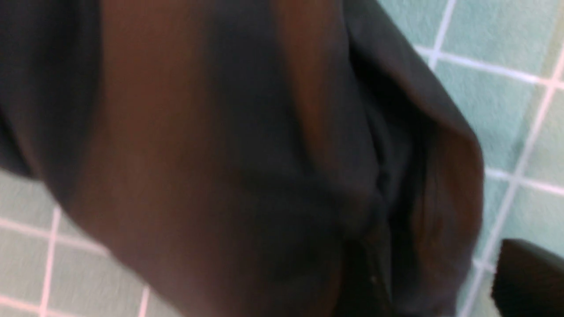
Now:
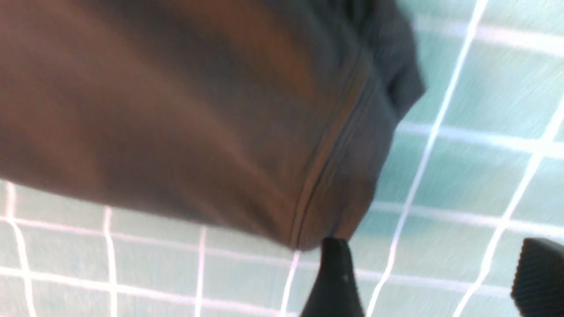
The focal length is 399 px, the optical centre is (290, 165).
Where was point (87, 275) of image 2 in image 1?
out of view
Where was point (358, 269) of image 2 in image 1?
out of view
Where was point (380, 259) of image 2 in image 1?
out of view
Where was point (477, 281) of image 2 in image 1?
out of view
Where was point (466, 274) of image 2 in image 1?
out of view
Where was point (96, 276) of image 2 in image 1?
out of view
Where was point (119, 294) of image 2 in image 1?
out of view
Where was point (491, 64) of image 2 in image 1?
out of view
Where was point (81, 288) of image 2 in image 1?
out of view
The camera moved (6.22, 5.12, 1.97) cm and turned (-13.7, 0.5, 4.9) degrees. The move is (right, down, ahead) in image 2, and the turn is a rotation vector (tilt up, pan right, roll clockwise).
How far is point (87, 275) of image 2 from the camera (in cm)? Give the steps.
Match in image 1: out of view, so can't triangulate
Depth by eye ≈ 22.7 cm
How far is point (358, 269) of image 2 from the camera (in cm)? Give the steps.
Match in image 1: out of view, so can't triangulate
Depth by eye ≈ 21.2 cm
